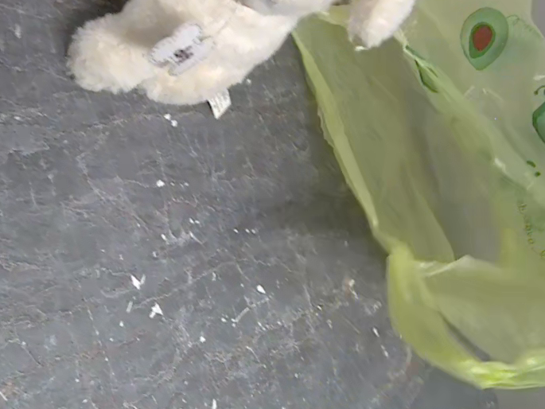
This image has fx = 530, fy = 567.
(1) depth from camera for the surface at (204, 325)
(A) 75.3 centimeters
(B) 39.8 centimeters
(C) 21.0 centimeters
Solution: B
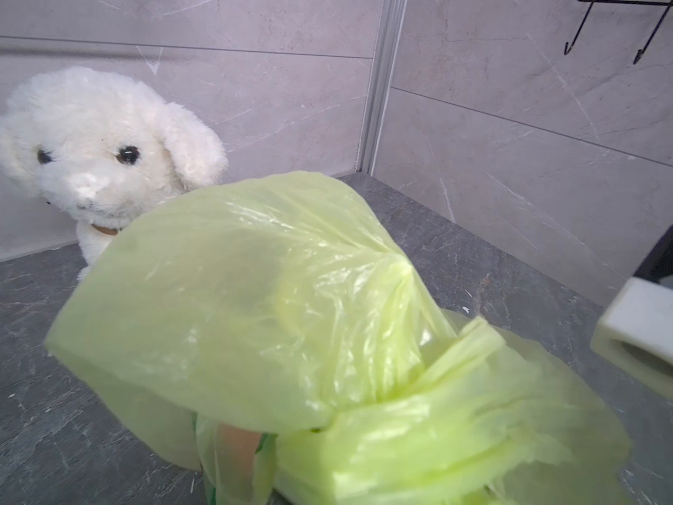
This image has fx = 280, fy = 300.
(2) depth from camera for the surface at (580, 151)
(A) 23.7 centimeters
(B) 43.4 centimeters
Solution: B
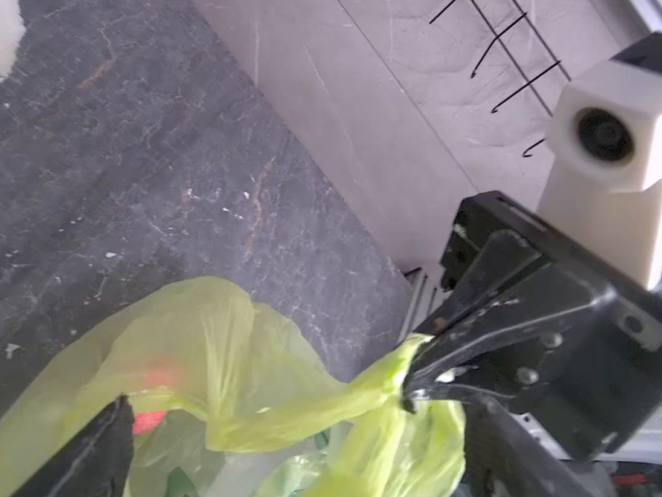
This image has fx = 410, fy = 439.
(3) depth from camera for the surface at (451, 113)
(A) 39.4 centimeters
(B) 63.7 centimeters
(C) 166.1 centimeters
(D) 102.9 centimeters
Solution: B
